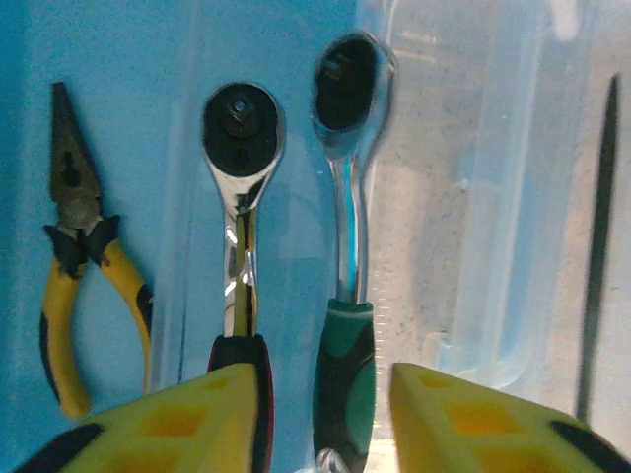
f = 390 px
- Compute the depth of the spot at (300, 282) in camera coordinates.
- 8.5 in.
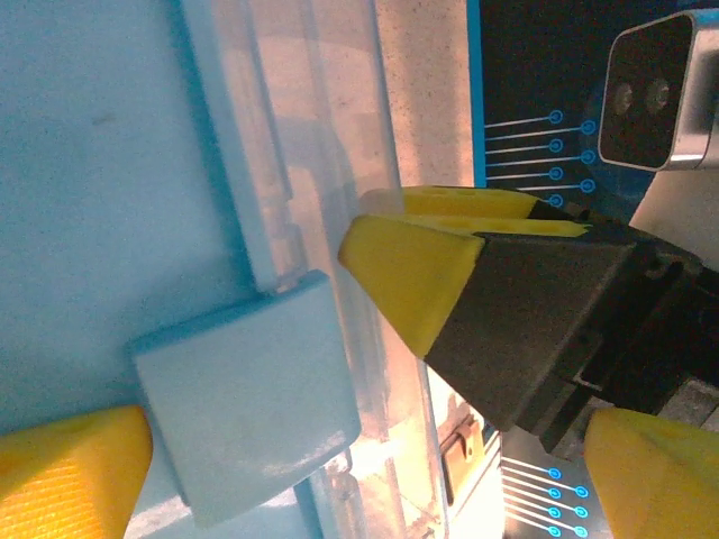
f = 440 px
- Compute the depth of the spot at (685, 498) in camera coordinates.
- 2.6 in.
